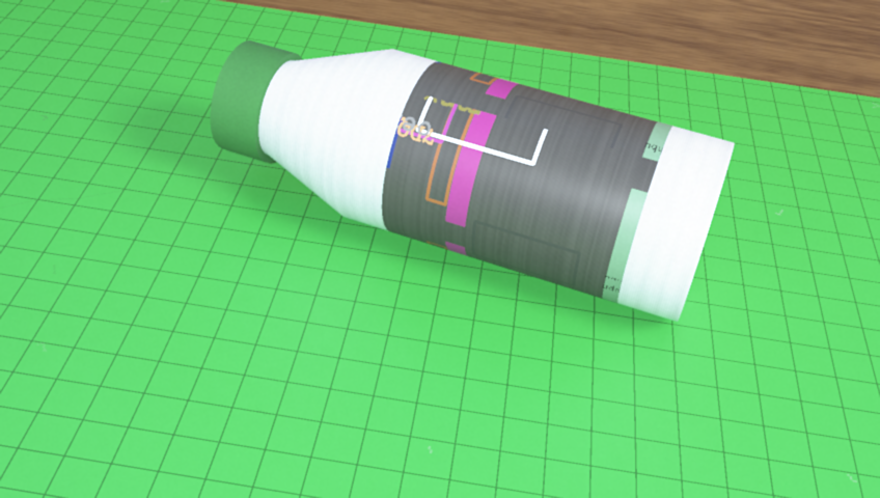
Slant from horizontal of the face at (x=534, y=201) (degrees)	66°
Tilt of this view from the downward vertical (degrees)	50°
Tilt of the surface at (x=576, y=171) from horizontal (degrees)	42°
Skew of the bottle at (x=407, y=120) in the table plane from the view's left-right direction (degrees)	21°
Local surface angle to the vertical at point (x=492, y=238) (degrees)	7°
